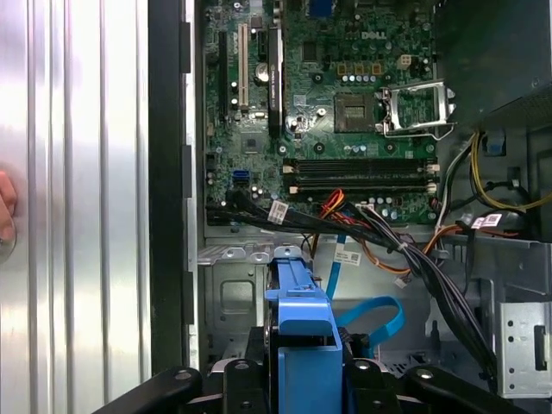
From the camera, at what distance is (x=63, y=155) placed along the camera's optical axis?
1.227 feet

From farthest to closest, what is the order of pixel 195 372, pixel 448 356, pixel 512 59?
pixel 448 356 > pixel 512 59 > pixel 195 372

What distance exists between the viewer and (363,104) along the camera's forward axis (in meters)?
0.362

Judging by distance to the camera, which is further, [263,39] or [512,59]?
[263,39]

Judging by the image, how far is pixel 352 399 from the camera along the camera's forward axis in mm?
91

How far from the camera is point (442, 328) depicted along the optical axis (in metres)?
0.318

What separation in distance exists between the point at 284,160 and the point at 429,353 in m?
0.263

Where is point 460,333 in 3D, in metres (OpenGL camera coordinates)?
(0.138, -0.091, -0.251)

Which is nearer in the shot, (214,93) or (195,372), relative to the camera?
(195,372)

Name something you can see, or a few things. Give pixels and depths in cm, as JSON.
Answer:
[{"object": "grey cage", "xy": [228, 293], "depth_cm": 37.1}, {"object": "disk", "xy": [298, 302], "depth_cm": 12.2}]

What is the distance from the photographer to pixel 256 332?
15.1 cm

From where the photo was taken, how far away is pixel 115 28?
1.241 feet

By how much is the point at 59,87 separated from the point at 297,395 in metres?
0.411

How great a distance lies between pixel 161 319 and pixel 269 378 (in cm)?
10.8

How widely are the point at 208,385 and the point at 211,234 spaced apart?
0.265 metres

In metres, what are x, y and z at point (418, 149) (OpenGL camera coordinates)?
(0.154, 0.065, -0.363)

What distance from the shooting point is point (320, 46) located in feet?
1.197

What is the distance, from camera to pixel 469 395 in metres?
0.097
